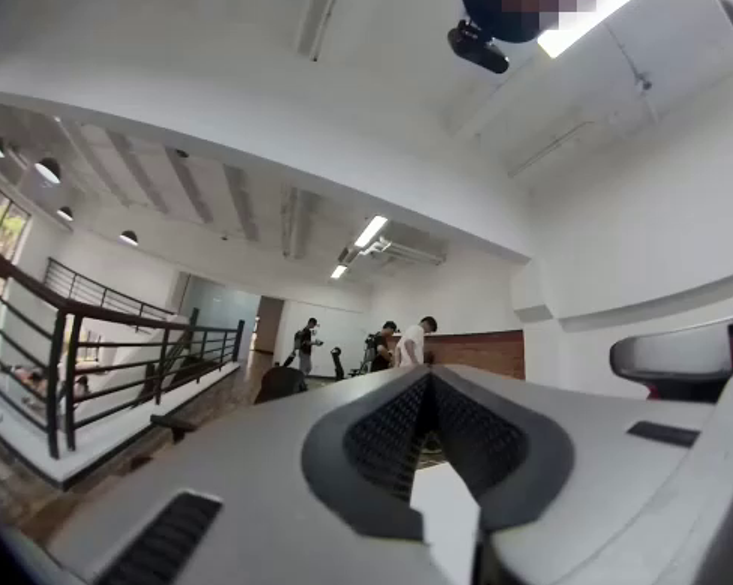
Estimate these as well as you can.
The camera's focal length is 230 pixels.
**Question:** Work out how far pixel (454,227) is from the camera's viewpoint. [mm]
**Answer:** 1571 mm

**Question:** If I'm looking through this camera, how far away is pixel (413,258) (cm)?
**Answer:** 384.3 cm

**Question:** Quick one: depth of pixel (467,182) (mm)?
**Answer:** 1695 mm

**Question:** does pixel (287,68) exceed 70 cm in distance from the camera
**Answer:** yes

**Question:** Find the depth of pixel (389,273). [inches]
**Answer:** 212.9 in

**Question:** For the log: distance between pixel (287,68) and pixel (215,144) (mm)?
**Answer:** 926 mm

